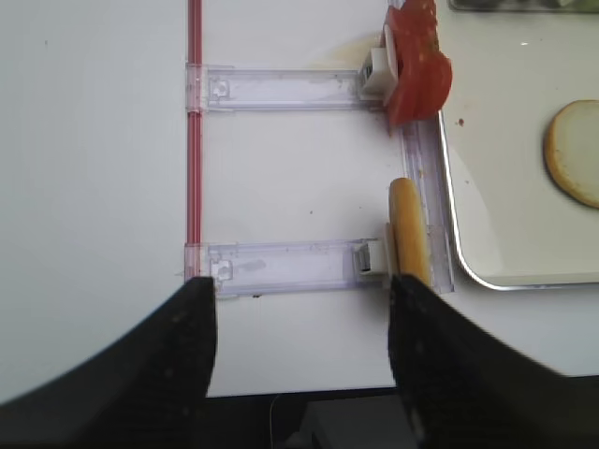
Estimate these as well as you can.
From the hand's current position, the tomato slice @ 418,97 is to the right.
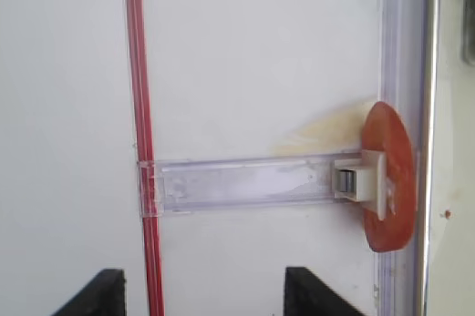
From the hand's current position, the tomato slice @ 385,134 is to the right.
